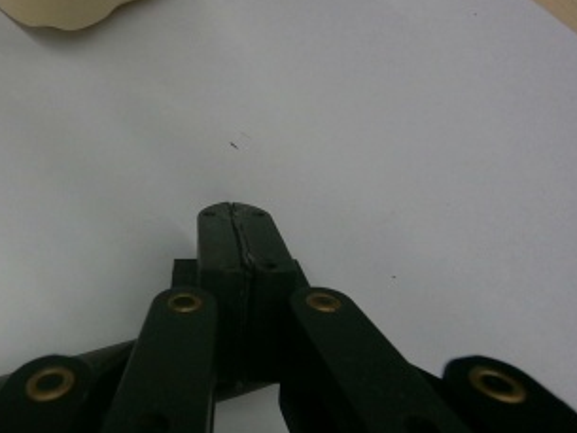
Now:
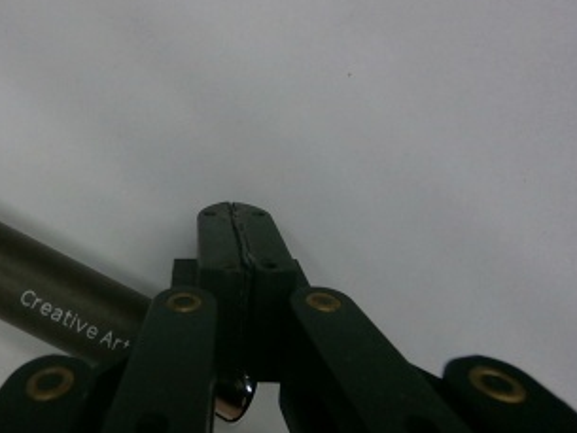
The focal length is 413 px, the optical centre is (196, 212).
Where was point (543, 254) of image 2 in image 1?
out of view
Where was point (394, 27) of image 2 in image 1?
[435, 227]
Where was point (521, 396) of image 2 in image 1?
on the gripper
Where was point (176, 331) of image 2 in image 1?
on the gripper
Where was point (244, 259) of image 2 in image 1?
on the gripper
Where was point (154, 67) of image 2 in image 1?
hidden
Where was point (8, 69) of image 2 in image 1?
[54, 278]
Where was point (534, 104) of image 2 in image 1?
out of view
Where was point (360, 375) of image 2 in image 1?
on the gripper
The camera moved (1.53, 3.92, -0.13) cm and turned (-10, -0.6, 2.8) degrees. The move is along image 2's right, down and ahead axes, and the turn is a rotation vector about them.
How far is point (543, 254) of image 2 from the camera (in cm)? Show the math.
In image 1: out of view, so can't triangulate
Estimated depth ~ 13.2 cm
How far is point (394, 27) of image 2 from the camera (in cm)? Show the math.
In image 1: (435, 227)
Lens distortion: small
Corrected for the turn = (435, 227) rotated by (10, 0.6, -2.8) degrees = (442, 142)
Disparity in y = 142 - 27 = 115 px
Pixels from centre = 142 - 212 = -70 px
Depth = (focal length * move down - pixels from centre * move ahead) / disparity = (413 * 3.92 - (-70) * (-0.13)) / 115 = (1618.96 - 9.1) / 115 = 1609.86 / 115 = 14.0 cm
